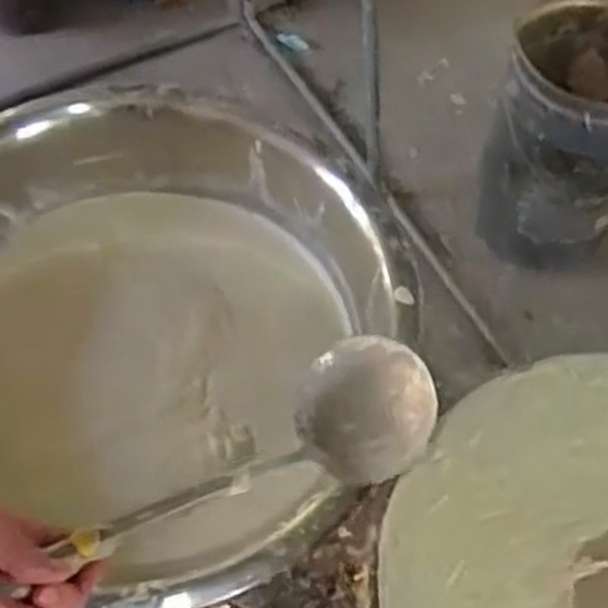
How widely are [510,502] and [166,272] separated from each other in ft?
1.629

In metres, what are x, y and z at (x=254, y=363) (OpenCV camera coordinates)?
(-0.053, 0.065, 0.964)

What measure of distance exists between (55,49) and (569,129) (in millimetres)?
1285

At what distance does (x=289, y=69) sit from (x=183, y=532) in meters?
1.491

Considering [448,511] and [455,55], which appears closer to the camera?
[448,511]

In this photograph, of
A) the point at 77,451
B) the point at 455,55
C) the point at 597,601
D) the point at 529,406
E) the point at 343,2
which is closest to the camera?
the point at 597,601

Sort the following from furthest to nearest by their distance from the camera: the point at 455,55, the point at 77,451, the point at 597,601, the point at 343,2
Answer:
1. the point at 343,2
2. the point at 455,55
3. the point at 77,451
4. the point at 597,601

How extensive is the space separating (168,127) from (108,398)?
30.7cm

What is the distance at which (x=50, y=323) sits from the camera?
985mm

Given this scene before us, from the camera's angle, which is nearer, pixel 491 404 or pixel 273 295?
pixel 491 404

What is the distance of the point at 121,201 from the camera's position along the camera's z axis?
104.7 cm

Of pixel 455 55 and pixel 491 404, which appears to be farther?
pixel 455 55

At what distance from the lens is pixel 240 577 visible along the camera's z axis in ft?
2.372

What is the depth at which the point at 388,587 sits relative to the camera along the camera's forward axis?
0.651 meters

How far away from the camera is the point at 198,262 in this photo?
3.341 feet

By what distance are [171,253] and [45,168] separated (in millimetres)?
169

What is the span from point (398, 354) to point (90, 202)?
57.0 centimetres

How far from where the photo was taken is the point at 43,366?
95.8 cm

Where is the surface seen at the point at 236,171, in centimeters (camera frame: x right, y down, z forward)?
(-7.8, -15.0, 103.1)

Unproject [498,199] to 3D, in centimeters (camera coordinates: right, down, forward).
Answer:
(36.2, -19.3, 168.3)

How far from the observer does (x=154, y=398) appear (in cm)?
93.0

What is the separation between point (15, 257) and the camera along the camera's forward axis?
39.51 inches

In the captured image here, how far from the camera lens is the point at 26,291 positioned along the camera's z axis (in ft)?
3.266
